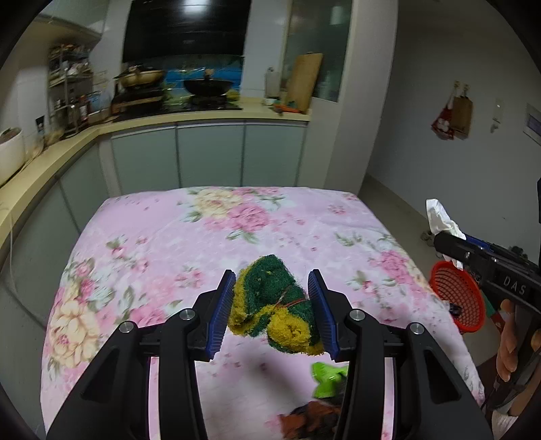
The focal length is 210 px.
> Camera-to-spot at pixel column 431, row 110 range?
Roughly 136.2 cm
> How much greater is the camera distance to the spot at pixel column 387, row 194 than to the tissue near column 439, row 216?
Roughly 205.1 cm
> Between the pink floral table near column 168, row 244 and the tissue near column 439, row 216, what's the distance?
Roughly 36.7 cm
